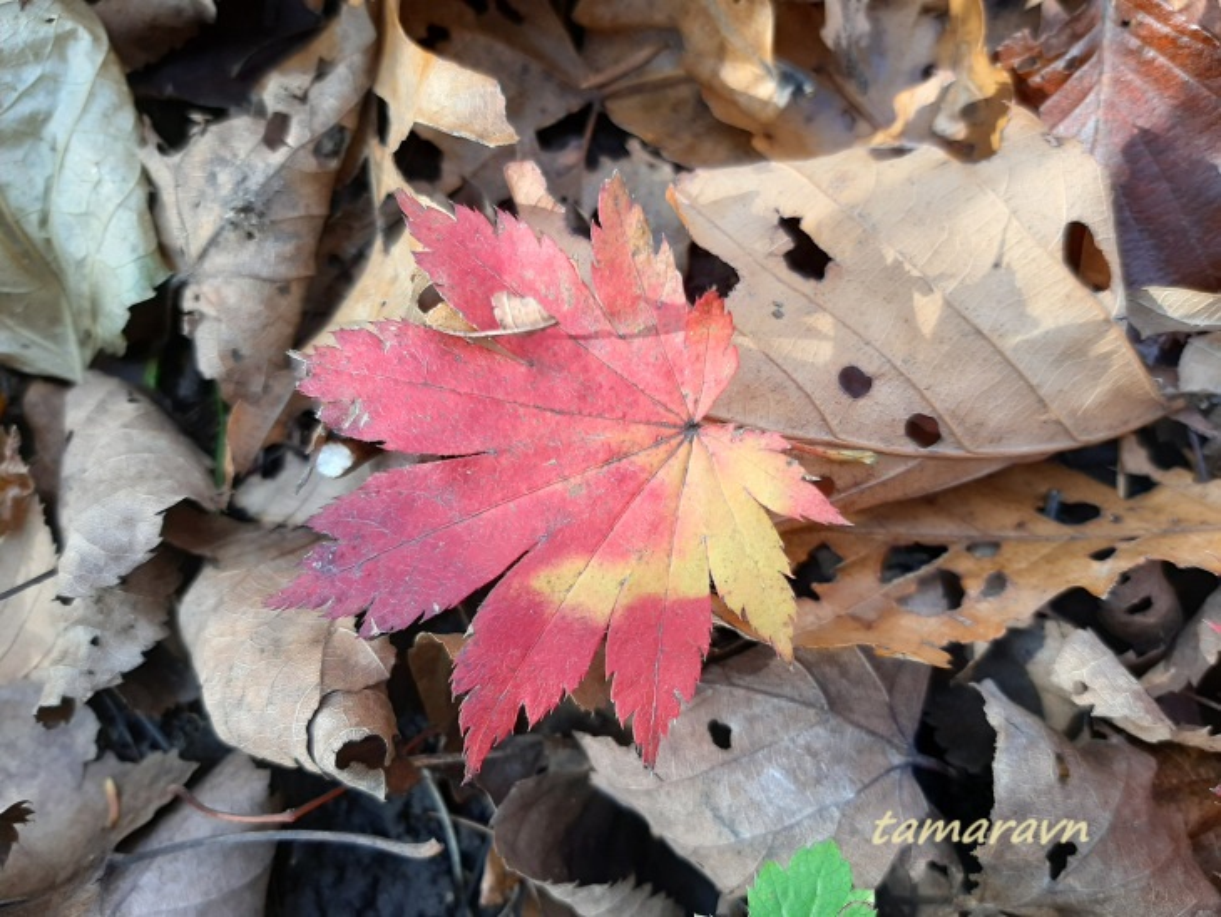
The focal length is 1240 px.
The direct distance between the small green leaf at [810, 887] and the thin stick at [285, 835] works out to 93 mm.
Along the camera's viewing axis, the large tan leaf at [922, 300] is 196 mm out.
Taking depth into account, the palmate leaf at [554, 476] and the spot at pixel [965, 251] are 74 mm apart.
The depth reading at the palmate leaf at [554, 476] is 185 mm.
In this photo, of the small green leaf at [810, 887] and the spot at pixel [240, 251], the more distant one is the spot at pixel [240, 251].
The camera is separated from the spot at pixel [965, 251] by 195 mm.
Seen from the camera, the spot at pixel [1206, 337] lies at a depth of 202 mm.
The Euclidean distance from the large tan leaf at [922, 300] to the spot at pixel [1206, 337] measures 48 mm.
